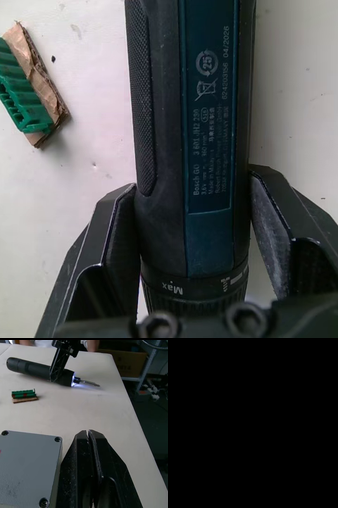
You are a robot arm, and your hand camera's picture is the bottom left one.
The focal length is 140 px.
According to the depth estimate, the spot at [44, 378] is 32.1 cm from the camera.
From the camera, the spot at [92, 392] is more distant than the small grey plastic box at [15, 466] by 21.0 cm.
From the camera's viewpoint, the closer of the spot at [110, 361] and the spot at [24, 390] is the spot at [24, 390].
